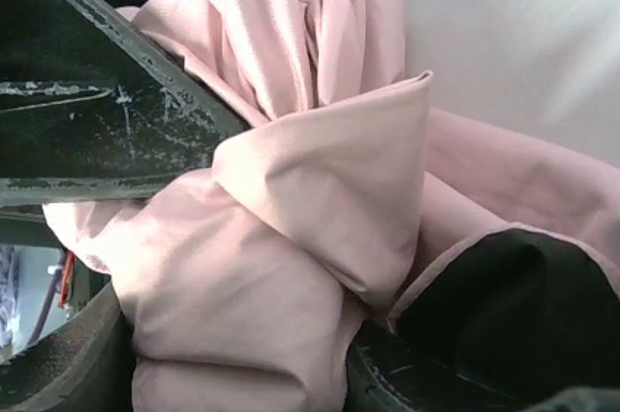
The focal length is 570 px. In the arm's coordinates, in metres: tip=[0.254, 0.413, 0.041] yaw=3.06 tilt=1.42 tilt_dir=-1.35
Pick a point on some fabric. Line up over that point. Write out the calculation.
Fabric: at (249, 272)
Spot straight below the gripper: (296, 290)
Gap right in the picture: about 0.049 m, ignoring height (the point only appears left of the landing spot because of the viewpoint)
Gap up in the picture: about -0.010 m, ignoring height (the point only appears above the landing spot because of the viewpoint)
Picture right, in the arm's axes = (cos(yaw), sin(yaw)) = (cos(3.06), sin(3.06)) = (-0.997, 0.082)
Picture up, in the arm's axes = (-sin(yaw), cos(yaw)) = (-0.082, -0.997)
Move = gap right * picture right + gap up * picture up = 0.049 * (-0.997, 0.082) + (-0.010) * (-0.082, -0.997) = (-0.048, 0.014) m
Target = tip + move = (0.254, 0.413) + (-0.048, 0.014) = (0.206, 0.427) m
Length of the move = sqrt((-0.048)^2 + 0.014^2) = 0.050 m
Lined up to begin with (within 0.02 m)? 0.050 >= 0.02, so no
